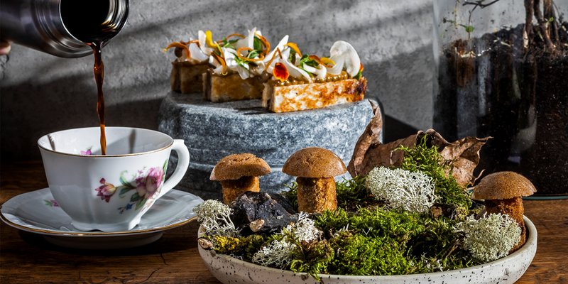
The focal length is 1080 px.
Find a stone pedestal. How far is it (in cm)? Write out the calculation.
Position in the image: (254, 135)
Edge pixels: (160, 130), (363, 130)
Apparent size = 363 - 160 = 203 px
True size: about 17.5 cm
Distance = focal length * true size / apparent size = 1080 * 17.5 / 203 = 93.1 cm
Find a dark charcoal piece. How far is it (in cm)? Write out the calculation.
Position in the image: (261, 211)
Edge pixels: (231, 207), (296, 217)
Apparent size = sqrt((296 - 231)^2 + (217 - 207)^2) = 66 px
True size: about 4.5 cm
Distance = focal length * true size / apparent size = 1080 * 4.5 / 66 = 73.6 cm
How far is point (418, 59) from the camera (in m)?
1.150
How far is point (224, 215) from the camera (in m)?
0.732
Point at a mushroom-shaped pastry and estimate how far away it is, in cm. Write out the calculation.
Position in the image: (505, 197)
Edge pixels: (490, 174), (525, 239)
Apparent size = sqrt((525 - 490)^2 + (239 - 174)^2) = 74 px
True size: about 5.0 cm
Distance = focal length * true size / apparent size = 1080 * 5.0 / 74 = 73.0 cm
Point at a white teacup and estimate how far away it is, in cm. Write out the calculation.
Position in the image: (110, 174)
Edge pixels: (47, 178), (187, 168)
Apparent size = sqrt((187 - 47)^2 + (178 - 168)^2) = 140 px
True size: about 10.2 cm
Distance = focal length * true size / apparent size = 1080 * 10.2 / 140 = 78.7 cm
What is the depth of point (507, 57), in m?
0.909
